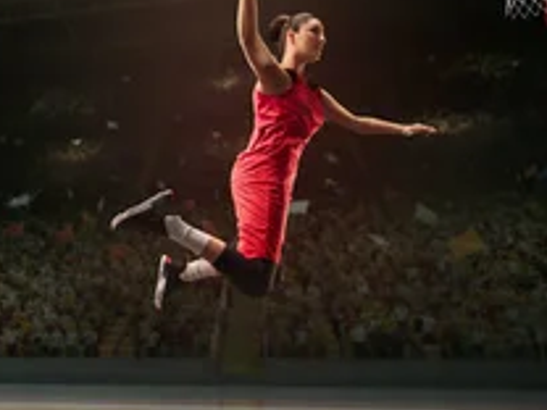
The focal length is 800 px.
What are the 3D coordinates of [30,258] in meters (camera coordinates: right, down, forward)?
(-5.33, 1.22, 17.13)

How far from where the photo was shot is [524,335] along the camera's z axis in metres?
13.7

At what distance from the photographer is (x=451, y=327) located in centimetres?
1395

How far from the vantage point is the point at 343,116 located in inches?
164

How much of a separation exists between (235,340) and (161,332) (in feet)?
4.27

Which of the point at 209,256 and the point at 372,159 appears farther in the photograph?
the point at 372,159

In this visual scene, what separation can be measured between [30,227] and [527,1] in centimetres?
1365

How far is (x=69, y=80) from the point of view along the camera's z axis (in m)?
19.5

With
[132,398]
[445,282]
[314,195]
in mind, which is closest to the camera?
[132,398]

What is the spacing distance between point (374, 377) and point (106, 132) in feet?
30.2

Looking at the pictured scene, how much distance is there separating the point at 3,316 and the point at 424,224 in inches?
338

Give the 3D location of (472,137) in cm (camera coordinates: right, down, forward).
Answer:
(412, -148, 1896)

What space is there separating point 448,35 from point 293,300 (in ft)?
25.7

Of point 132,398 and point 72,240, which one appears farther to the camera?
point 72,240

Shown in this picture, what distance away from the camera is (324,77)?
18.8m

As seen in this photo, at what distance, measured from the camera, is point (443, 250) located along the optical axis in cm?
1627

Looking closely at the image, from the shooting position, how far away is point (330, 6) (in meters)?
18.3

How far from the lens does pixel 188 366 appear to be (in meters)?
13.6

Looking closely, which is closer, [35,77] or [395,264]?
[395,264]

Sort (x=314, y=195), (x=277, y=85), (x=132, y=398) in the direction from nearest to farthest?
(x=277, y=85), (x=132, y=398), (x=314, y=195)

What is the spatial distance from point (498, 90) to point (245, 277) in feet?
53.0

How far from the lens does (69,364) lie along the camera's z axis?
13.9 m

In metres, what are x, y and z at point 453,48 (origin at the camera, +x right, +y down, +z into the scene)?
(3.80, -3.47, 19.12)
